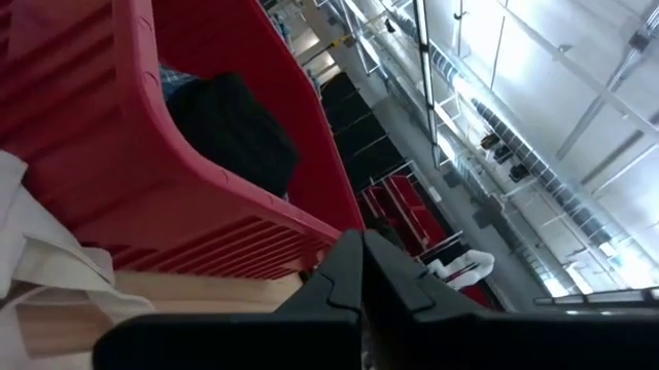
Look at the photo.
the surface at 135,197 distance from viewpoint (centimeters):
23
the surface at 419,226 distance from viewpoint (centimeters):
448
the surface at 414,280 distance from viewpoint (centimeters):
7
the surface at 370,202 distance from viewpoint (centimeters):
474
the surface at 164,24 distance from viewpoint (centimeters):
51
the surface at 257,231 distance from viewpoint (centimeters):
37
